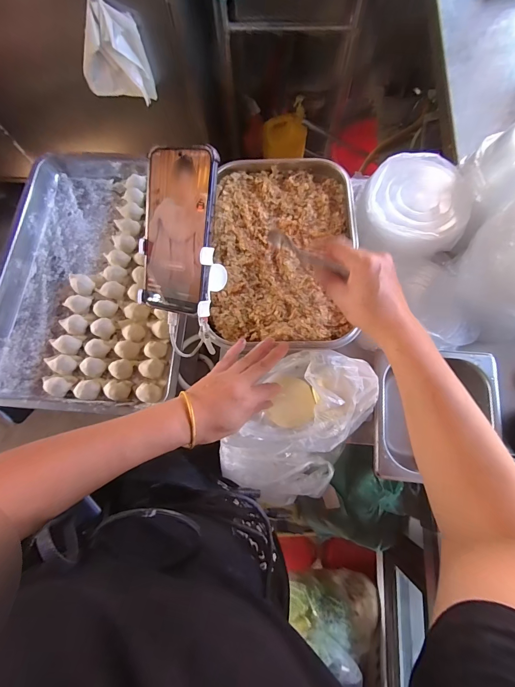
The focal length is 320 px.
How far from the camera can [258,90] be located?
1.381m

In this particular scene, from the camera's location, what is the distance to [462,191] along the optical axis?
473mm

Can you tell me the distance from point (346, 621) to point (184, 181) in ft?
2.959

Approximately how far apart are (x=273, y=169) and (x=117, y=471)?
1.572ft

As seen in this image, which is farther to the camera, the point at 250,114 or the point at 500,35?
the point at 250,114

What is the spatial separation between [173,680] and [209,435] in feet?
0.629

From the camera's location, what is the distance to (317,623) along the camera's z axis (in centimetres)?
67.2

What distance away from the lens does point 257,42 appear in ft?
4.328

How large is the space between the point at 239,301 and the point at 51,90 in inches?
51.23

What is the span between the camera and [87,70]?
93.7cm

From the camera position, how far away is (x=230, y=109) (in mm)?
1197

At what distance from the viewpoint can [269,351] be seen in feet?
1.318

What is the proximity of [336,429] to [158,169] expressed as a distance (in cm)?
38.0

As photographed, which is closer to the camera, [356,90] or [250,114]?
[356,90]

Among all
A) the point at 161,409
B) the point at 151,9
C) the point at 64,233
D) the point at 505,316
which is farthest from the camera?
the point at 151,9

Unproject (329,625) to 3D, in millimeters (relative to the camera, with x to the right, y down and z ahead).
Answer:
(156, 607, 688)

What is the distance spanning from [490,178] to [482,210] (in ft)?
0.139

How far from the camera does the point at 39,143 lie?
1.234 metres

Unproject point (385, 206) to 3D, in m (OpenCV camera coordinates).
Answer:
(0.188, -0.202, 0.471)

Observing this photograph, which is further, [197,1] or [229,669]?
[197,1]

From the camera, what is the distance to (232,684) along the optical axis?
0.161 m

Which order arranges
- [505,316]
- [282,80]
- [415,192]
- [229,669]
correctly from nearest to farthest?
1. [229,669]
2. [505,316]
3. [415,192]
4. [282,80]

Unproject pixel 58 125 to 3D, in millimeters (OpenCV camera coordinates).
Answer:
(-754, -824, 1209)
